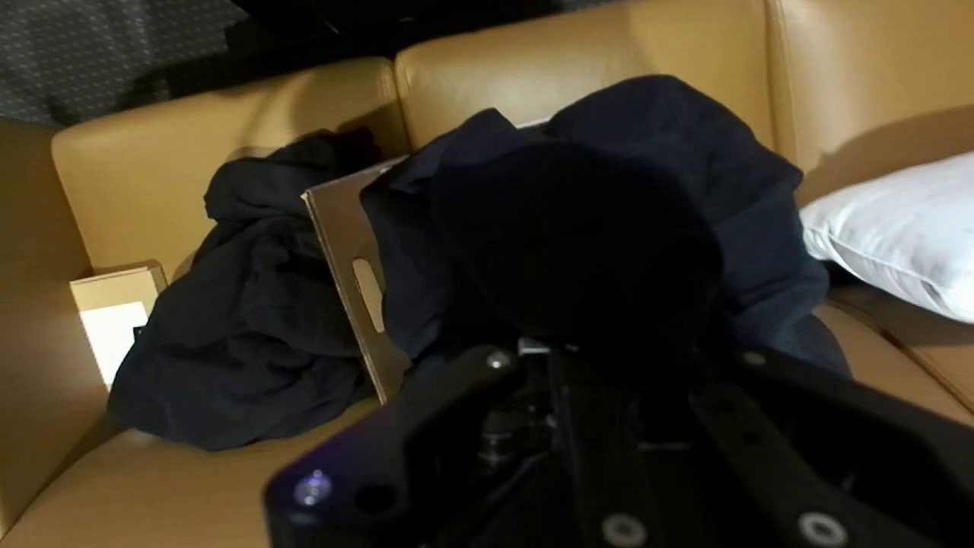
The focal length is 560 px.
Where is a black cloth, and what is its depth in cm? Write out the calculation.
Position in the image: (241, 367)
Edges: (237, 445), (247, 158)
Size in pixels = sqrt((247 - 237)**2 + (445 - 158)**2) = 287 px
True size ~ 39.9 cm
Distance = focal length * true size / size in pixels = 560 * 39.9 / 287 = 77.9 cm
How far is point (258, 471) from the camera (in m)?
0.708
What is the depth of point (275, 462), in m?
0.717
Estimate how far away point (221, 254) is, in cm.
79.4
